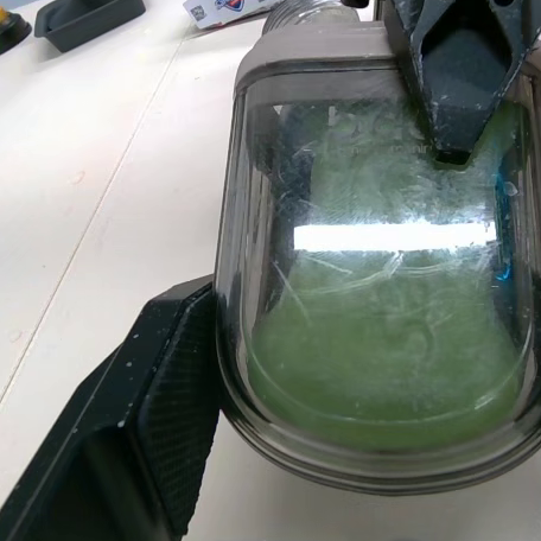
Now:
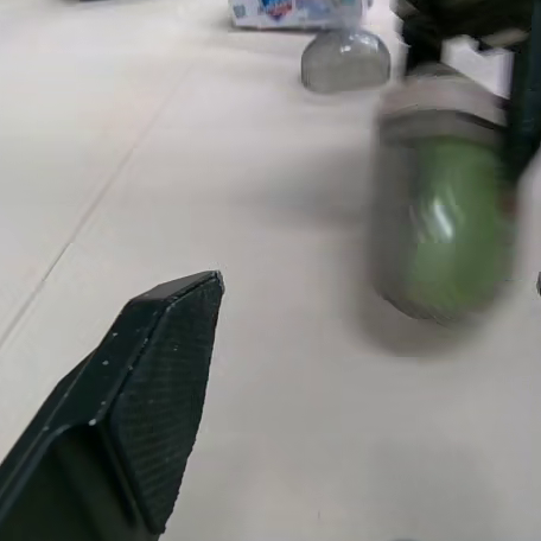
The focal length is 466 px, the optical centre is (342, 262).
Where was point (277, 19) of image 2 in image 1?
[237, 9]
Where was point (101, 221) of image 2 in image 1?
[84, 264]
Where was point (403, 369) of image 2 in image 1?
hidden
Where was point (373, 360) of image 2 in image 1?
hidden
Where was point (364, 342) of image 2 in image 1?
hidden
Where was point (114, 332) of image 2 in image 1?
on the gripper
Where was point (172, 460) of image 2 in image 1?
on the gripper
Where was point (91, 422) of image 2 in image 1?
on the gripper
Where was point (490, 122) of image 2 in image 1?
moved
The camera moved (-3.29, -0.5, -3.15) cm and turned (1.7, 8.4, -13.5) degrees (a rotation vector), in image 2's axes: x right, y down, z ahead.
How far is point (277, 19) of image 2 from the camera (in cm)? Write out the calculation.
In image 1: (237, 9)
Lens distortion: small
Corrected for the turn = (237, 9) rotated by (-1.7, -8.4, 13.5) degrees = (228, -8)
Shift in x = 228 - 277 = -49 px
Pixels from centre = 228 - 342 = -114 px
Depth = (focal length * move right - pixels from centre * move ahead) / shift = (466 * (-3.29) - (-114) * (-3.15)) / (-49) = (-1533.14 - 359.1) / (-49) = -1892.24 / (-49) = 38.6 cm
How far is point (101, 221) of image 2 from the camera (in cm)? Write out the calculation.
In image 1: (84, 264)
Lens distortion: small
Corrected for the turn = (84, 264) rotated by (-1.7, -8.4, 13.5) degrees = (-7, 204)
Shift in x = -7 - 101 = -108 px
Pixels from centre = -7 - 342 = -349 px
Depth = (focal length * move right - pixels from centre * move ahead) / shift = (466 * (-3.29) - (-349) * (-3.15)) / (-108) = (-1533.14 - 1099.35) / (-108) = -2632.49 / (-108) = 24.4 cm
